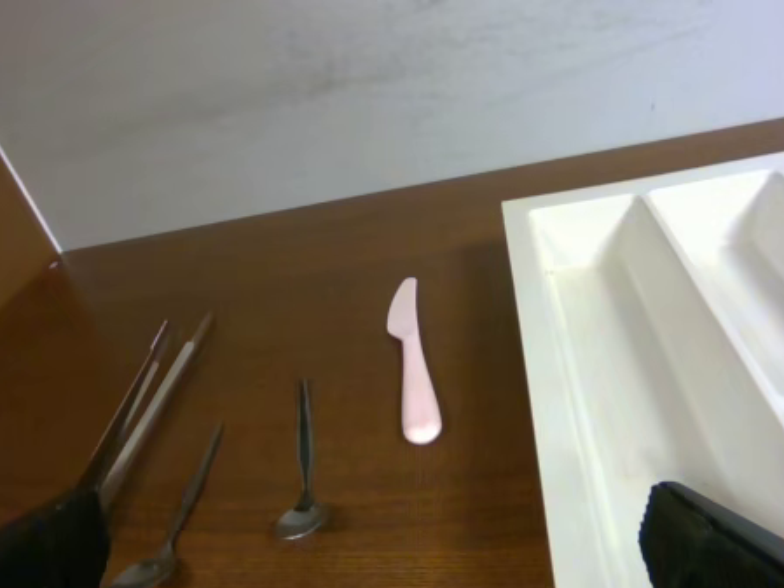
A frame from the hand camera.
Prompt: If we want the pale plastic knife at [421, 421] and the large metal spoon at [154, 569] less likely to touch, which way should the pale plastic knife at [421, 421] be nudged sideways in the picture, right or left?
Response: Right.

Prompt: With x counting up from the image's left edge, would assigning the pale plastic knife at [421, 421]'s x to the large metal spoon at [154, 569] by mistake give an x that is too small or too large?
Response: Too large.

Prompt: If this photo were turned upside down, which would then appear higher in it: the large metal spoon at [154, 569] or the pale plastic knife at [421, 421]?
Response: The large metal spoon.

